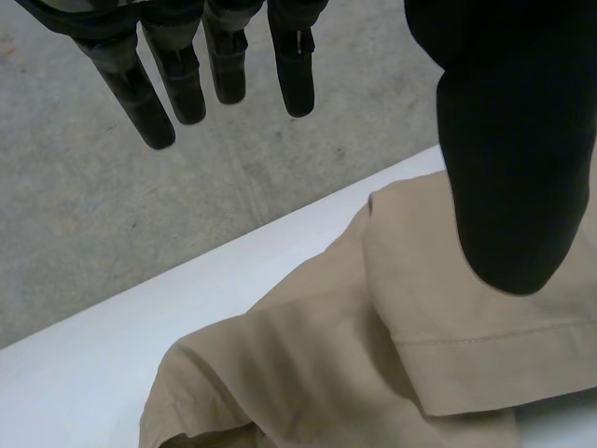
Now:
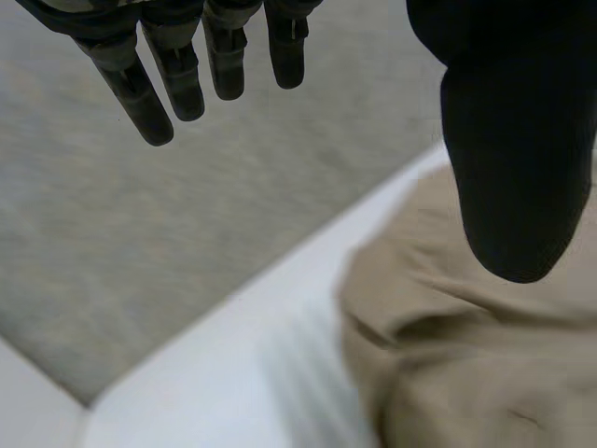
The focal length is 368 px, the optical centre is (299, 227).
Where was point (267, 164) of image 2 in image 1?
[186, 165]
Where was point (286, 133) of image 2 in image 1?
[210, 139]
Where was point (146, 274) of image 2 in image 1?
[39, 252]
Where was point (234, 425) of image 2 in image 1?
[75, 402]
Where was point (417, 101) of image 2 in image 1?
[341, 135]
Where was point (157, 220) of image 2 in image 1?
[61, 199]
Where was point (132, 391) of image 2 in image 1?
out of view
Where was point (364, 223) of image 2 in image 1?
[270, 236]
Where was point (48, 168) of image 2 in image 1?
out of view
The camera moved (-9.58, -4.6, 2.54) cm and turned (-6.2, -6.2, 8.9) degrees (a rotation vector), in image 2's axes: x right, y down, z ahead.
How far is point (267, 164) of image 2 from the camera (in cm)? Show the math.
Match in image 1: (186, 165)
Lens distortion: small
With the camera's turn undone = (186, 165) rotated by (6.2, 6.2, -8.9) degrees = (215, 141)
Parallax in x = 215 - 267 = -52 px
Pixels from centre = 215 - 299 = -84 px
Depth = (focal length × move right - pixels from centre × move ahead) / parallax = (368 × (-9.58) - (-84) × 2.54) / (-52) = (-3525.44 - (-213.36)) / (-52) = -3312.08 / (-52) = 63.7 cm
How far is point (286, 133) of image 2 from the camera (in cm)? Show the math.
Match in image 1: (210, 139)
Lens distortion: small
With the camera's turn undone = (210, 139) rotated by (6.2, 6.2, -8.9) degrees = (233, 110)
Parallax in x = 233 - 286 = -53 px
Pixels from centre = 233 - 299 = -66 px
Depth = (focal length × move right - pixels from centre × move ahead) / parallax = (368 × (-9.58) - (-66) × 2.54) / (-53) = (-3525.44 - (-167.64)) / (-53) = -3357.8 / (-53) = 63.4 cm
